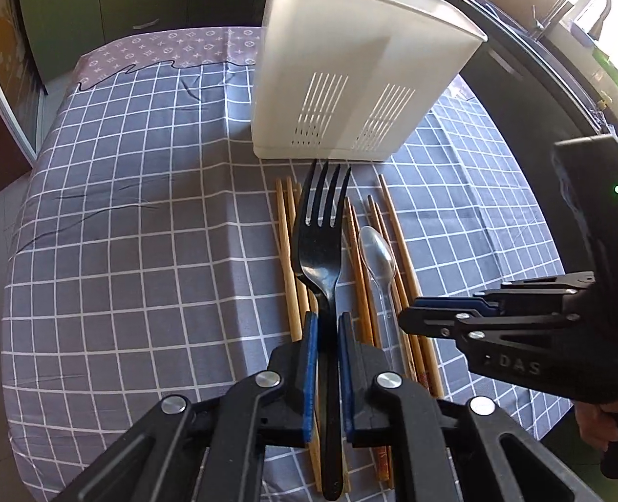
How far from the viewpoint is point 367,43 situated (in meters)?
0.145

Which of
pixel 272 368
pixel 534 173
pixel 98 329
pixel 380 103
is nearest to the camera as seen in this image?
pixel 272 368

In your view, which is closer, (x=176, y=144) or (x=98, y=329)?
(x=98, y=329)

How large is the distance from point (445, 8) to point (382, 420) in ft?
0.867

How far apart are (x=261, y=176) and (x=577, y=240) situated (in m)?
0.869

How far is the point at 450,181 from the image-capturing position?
29.2cm

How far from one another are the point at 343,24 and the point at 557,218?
849 millimetres

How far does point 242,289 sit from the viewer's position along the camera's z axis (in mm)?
202

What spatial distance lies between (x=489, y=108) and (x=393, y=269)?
76.0 centimetres

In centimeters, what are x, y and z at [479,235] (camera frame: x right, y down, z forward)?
(17.5, -1.6, 27.5)

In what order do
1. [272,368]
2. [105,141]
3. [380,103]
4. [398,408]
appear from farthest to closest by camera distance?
[105,141]
[380,103]
[272,368]
[398,408]

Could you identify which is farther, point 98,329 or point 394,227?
point 394,227

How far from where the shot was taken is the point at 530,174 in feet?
2.166

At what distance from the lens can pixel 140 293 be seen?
7.23 inches

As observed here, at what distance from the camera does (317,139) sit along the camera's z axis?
23.0cm

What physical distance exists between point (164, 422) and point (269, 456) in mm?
137

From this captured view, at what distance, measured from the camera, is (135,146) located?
225 mm

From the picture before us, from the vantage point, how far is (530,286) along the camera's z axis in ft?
0.511

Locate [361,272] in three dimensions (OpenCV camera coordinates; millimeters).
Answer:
(39, 16, 224)

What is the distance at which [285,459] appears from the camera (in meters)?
0.163

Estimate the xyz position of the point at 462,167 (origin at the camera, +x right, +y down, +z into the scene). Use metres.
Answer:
(0.179, -0.098, 0.311)

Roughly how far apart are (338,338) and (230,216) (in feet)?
0.474

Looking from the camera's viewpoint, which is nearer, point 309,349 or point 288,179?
point 309,349
